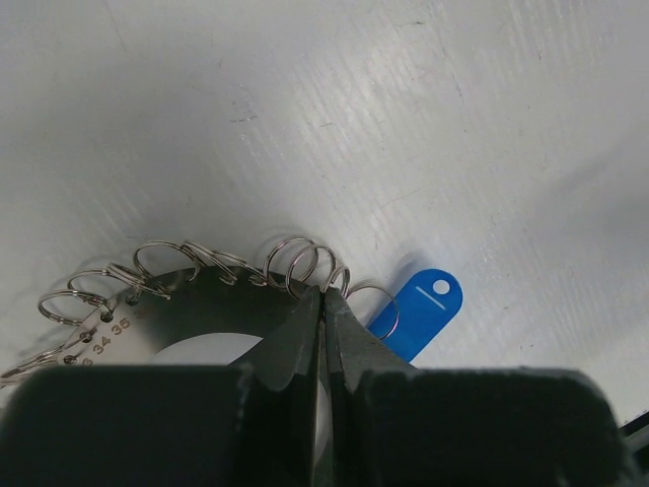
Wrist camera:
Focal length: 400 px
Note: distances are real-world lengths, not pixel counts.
Any idea how far point (104, 29) is from point (331, 212)?
=> approx. 3.6in
If you measured from the camera, would point (104, 29) or point (456, 337) be closer?
=> point (104, 29)
Depth estimate for point (92, 240), please.
=> approx. 5.3in
Straight-line distance, point (573, 253) to point (171, 182)?
=> approx. 6.5in
Tell me how far into the scene point (573, 253) sits, measured from the camera.
=> approx. 6.7in
Any idea how far point (456, 337) is from point (92, 240)?
=> approx. 5.8in
